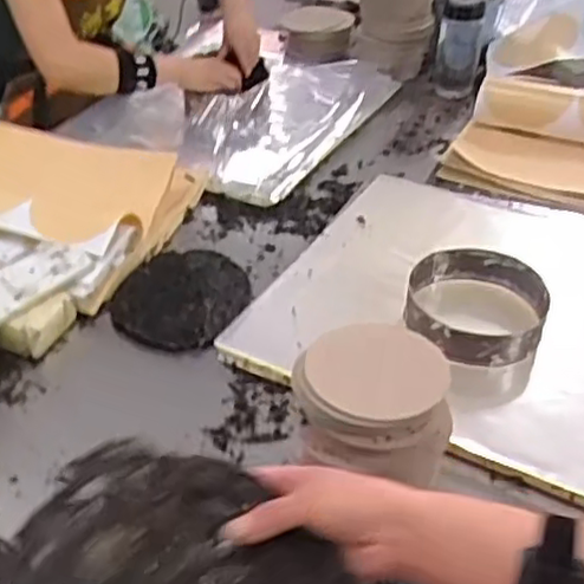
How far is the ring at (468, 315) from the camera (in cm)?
100.7
